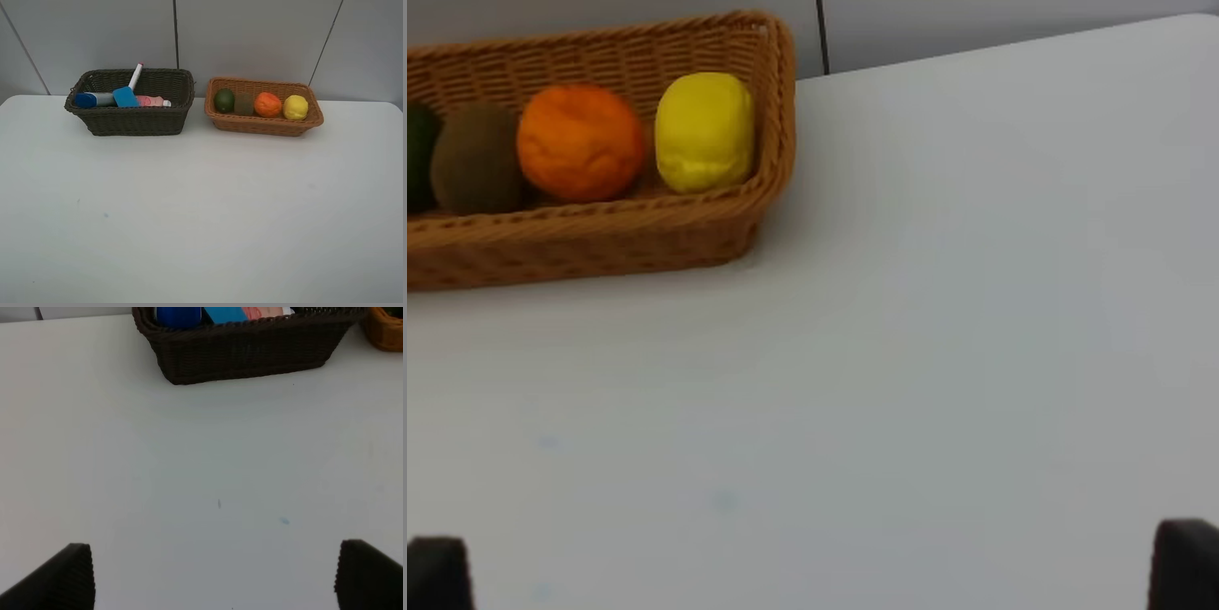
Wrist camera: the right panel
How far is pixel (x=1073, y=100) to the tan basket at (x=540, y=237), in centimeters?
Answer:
~34.7 centimeters
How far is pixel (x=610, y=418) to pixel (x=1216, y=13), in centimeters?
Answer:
~50.5 centimeters
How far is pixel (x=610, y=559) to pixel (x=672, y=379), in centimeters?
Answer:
~10.5 centimeters
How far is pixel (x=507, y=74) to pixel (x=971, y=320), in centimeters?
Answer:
~35.2 centimeters
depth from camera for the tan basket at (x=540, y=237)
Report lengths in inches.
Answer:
~19.7 inches
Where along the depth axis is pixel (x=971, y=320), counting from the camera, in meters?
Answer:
~0.509 meters
